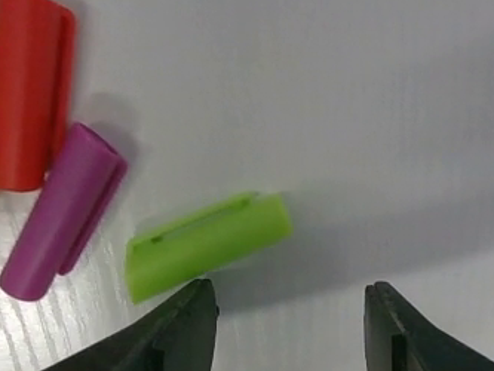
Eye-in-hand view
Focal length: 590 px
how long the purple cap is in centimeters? 4.2 cm
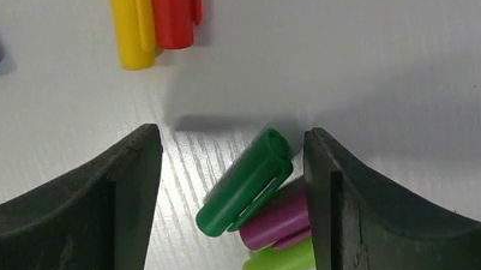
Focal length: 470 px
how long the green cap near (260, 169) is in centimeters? 4.1 cm
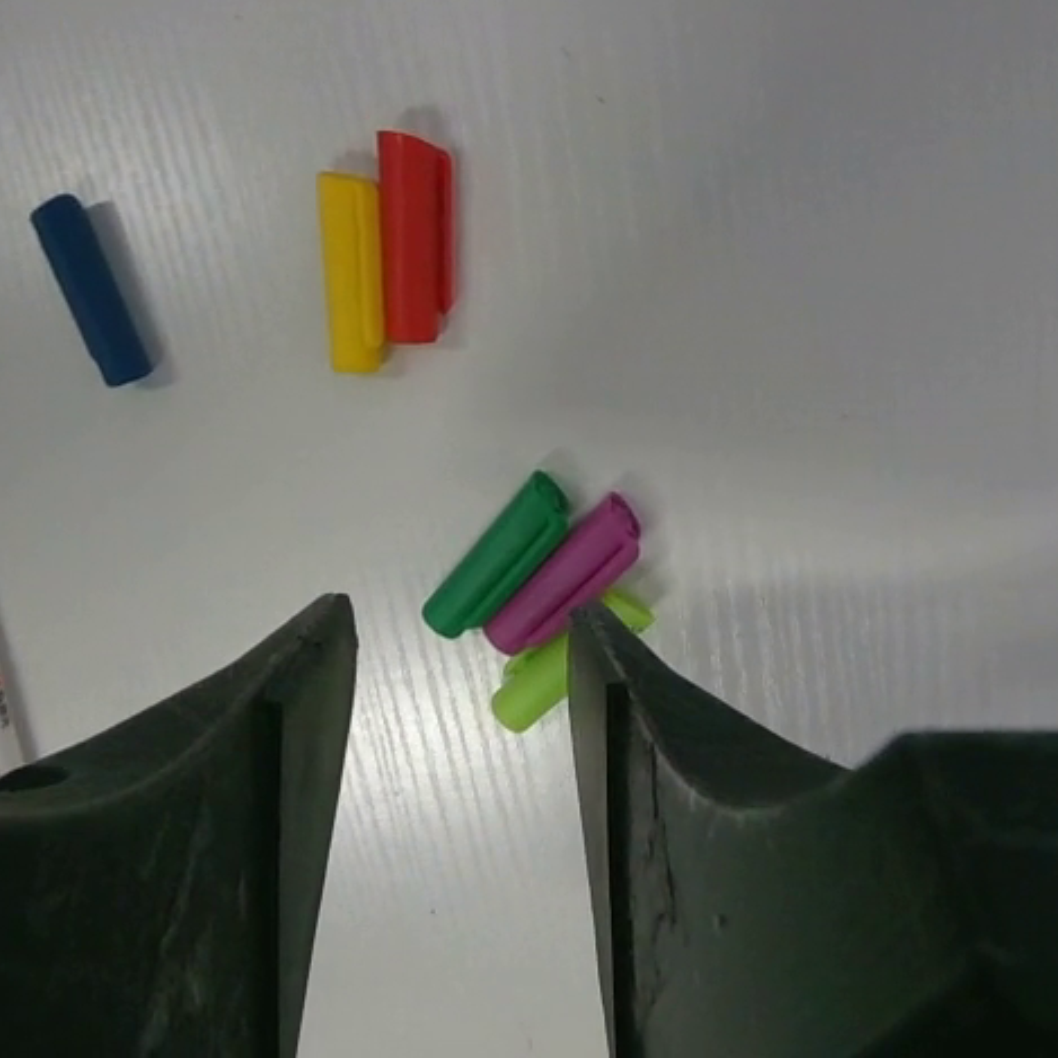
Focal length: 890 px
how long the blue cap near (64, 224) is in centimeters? 4.2 cm
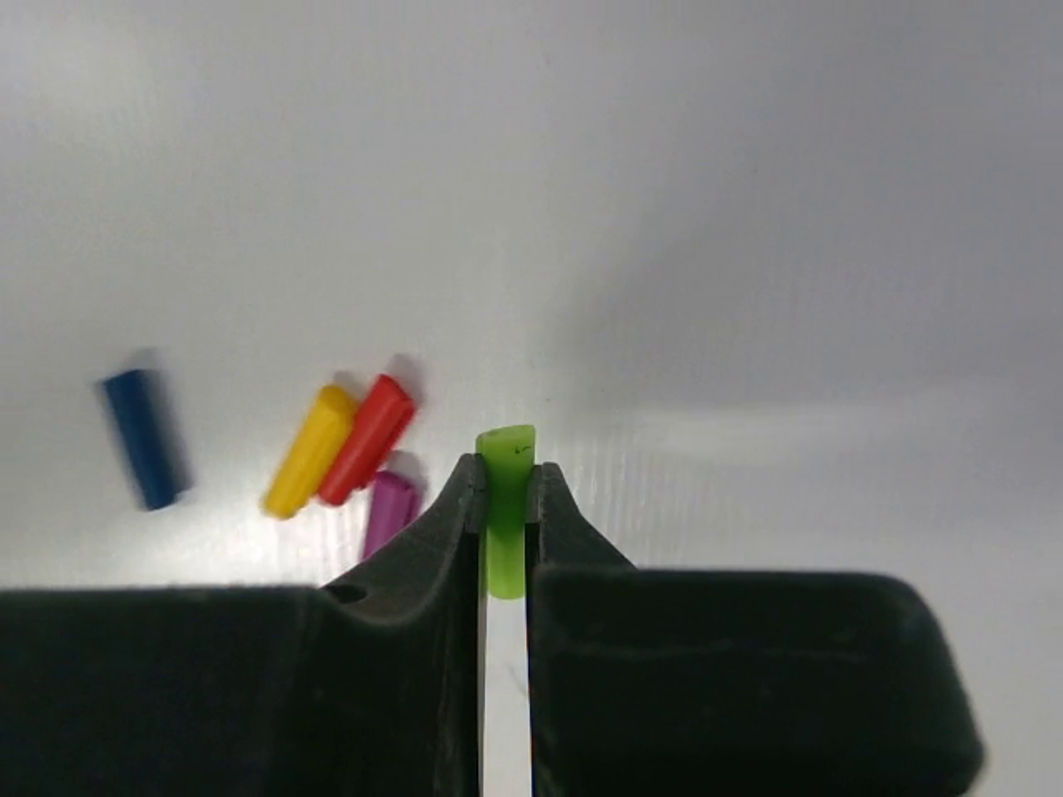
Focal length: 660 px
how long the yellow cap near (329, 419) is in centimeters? 4.3 cm
